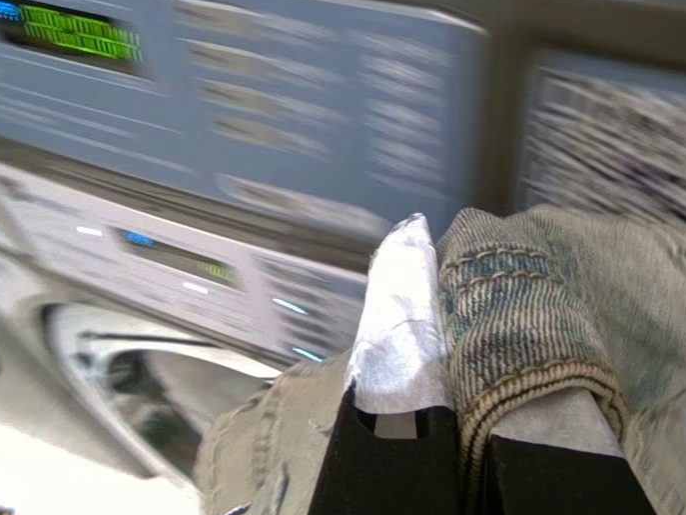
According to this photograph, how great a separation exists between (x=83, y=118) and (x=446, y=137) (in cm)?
15.7

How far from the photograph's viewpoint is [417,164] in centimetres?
21.6

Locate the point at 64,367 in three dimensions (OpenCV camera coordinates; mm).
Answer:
(-286, 112, 688)

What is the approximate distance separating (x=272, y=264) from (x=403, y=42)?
0.499 feet

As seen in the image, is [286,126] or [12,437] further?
[12,437]

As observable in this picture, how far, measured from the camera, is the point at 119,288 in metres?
0.415

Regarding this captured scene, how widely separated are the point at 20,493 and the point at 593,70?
1385mm

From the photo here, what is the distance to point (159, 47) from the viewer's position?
0.719 feet

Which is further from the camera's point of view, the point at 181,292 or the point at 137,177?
the point at 181,292

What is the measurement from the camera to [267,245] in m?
0.296

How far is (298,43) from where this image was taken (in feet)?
0.635

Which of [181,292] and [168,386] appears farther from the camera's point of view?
[168,386]

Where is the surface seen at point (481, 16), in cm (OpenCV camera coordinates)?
(3.5, -6.1, 16.3)

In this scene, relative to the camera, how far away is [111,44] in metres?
0.228

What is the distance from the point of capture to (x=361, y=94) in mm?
200

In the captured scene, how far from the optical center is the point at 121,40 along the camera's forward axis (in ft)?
0.736

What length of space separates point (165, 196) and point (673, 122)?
21.2cm
